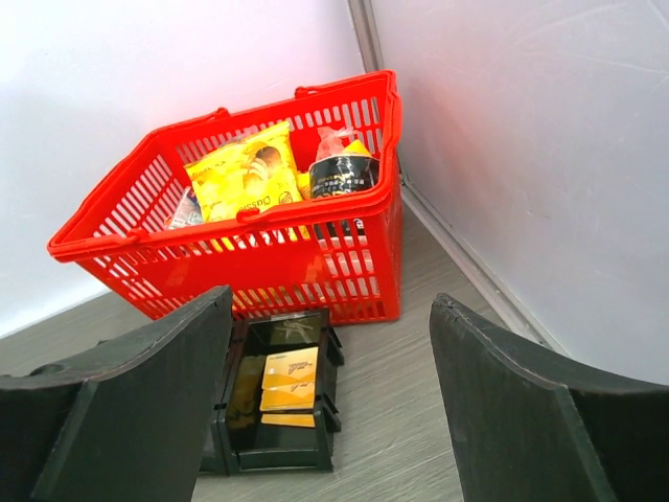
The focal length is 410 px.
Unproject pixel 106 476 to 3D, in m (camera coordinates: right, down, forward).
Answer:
(-0.041, 0.041, 0.073)

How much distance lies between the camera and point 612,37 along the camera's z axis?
265mm

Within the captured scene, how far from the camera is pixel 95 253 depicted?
491mm

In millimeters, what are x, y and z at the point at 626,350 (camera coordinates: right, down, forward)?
(267, 92, 372)

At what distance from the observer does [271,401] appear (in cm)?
51.6

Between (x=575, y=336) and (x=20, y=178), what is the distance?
2.898 feet

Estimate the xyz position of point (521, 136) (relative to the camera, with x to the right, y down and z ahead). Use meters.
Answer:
(0.185, -0.114, 0.408)

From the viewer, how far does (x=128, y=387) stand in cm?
7.6

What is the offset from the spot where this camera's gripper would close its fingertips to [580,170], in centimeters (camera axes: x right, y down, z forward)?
(20.9, -8.5, 19.3)

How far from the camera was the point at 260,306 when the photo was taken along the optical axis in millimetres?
569

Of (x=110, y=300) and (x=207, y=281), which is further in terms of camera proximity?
(x=110, y=300)

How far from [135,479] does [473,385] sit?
0.079 metres

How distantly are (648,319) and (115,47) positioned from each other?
0.779 metres

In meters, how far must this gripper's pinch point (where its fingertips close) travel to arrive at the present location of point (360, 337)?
0.431

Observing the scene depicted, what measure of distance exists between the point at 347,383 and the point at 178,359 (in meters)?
0.447

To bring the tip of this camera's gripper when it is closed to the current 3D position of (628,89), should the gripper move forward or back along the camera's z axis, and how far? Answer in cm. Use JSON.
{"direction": "forward", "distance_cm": 11.9}

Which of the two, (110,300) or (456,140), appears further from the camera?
(110,300)

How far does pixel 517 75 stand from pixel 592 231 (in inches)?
6.15

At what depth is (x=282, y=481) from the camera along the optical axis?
453 millimetres

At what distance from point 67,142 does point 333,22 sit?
1.656 ft

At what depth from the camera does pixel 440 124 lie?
58.4 centimetres

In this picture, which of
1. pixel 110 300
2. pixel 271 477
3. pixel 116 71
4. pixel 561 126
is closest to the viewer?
pixel 561 126

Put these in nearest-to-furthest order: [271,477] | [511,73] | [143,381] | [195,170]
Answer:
1. [143,381]
2. [511,73]
3. [271,477]
4. [195,170]

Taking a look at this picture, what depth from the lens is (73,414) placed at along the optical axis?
6.1 cm

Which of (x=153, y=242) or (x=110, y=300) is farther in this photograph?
(x=110, y=300)

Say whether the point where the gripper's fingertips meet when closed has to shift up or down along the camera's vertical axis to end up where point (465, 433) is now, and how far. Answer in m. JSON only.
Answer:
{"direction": "down", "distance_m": 0.031}

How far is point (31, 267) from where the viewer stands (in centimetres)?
79.8
